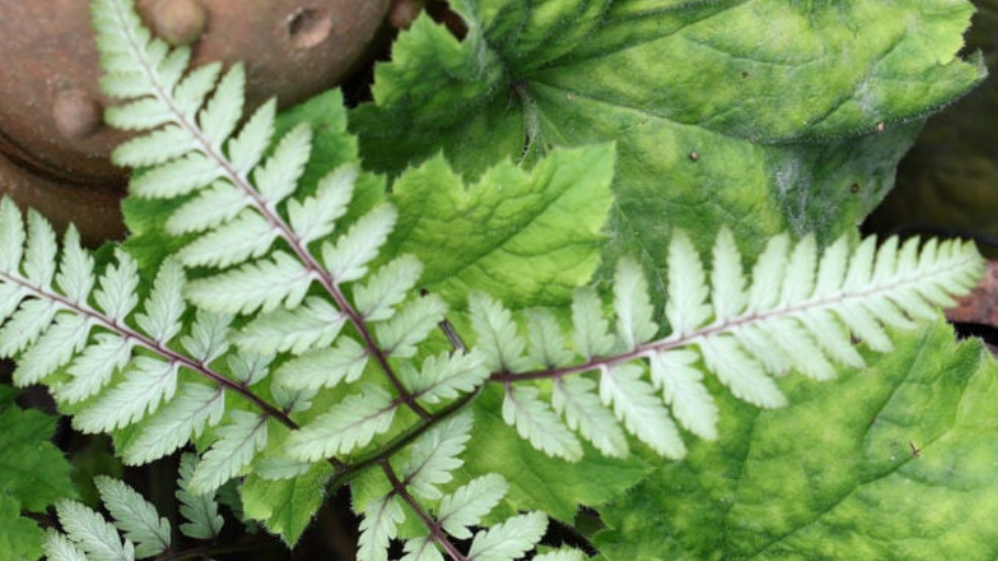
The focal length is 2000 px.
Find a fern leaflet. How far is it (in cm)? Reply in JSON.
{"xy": [709, 334], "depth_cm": 36.2}
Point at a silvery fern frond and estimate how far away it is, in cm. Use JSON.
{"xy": [273, 234], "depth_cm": 38.4}
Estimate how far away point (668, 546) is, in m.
0.45
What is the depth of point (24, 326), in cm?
39.0
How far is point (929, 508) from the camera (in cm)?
43.0
